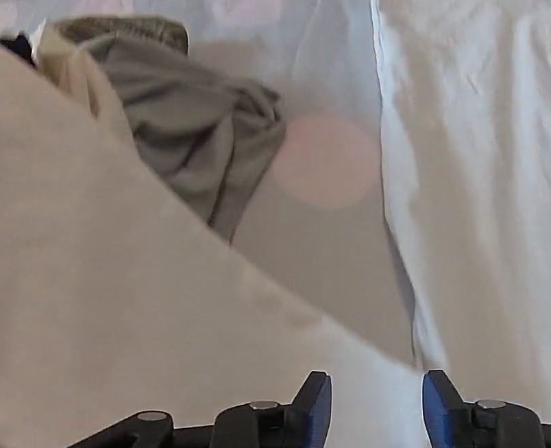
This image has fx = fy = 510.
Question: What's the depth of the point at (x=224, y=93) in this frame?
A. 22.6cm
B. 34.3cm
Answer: B

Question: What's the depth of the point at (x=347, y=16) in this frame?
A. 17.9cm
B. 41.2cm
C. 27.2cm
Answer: B

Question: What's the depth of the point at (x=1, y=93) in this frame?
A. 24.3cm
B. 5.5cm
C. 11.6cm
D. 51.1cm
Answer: A

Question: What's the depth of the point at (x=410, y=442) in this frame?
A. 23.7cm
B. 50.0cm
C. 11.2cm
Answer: A

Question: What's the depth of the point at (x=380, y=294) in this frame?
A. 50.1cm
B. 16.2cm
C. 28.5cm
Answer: C

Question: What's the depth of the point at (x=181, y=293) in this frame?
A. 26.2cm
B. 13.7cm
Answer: A

